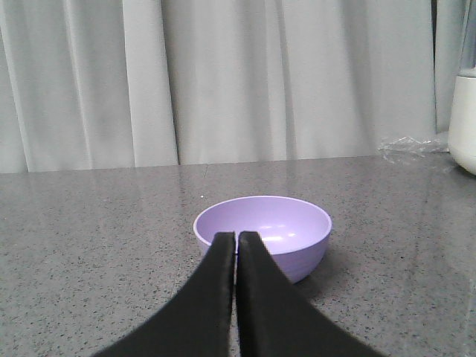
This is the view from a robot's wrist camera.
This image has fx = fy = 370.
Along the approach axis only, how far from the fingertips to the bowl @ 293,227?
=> approx. 9.8 in
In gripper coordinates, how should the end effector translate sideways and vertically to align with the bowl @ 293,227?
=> 2.5 in right and 5.3 in down
